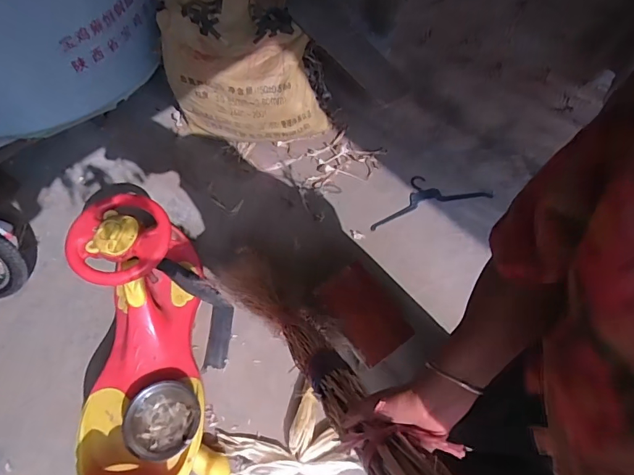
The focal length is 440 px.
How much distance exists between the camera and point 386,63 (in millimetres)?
1552

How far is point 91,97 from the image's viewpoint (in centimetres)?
163.4

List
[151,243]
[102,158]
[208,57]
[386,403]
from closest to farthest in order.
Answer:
[386,403] < [151,243] < [208,57] < [102,158]

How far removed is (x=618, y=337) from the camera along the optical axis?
247mm

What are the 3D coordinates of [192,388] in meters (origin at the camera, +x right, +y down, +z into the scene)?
(-0.300, 0.364, 1.066)

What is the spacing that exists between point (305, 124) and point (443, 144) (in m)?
0.52

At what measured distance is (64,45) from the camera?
1448 millimetres

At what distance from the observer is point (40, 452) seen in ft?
3.98

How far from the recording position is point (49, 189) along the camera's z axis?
166.7 centimetres

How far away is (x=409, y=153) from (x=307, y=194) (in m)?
0.43

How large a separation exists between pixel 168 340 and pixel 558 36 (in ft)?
4.55

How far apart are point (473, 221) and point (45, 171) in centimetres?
166.0

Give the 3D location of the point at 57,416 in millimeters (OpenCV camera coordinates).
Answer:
(-741, 512, 1268)

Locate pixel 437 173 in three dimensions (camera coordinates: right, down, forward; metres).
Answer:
(0.448, -0.240, 1.628)

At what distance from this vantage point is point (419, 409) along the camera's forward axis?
0.45m

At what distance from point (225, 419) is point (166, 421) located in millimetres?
239

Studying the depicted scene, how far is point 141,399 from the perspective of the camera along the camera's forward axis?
102.4cm

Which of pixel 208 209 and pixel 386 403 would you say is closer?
pixel 386 403

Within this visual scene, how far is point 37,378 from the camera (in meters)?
1.31

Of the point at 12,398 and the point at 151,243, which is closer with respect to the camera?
the point at 151,243

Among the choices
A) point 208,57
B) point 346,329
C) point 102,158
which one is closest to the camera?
point 346,329

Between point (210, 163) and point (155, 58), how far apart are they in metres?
0.52
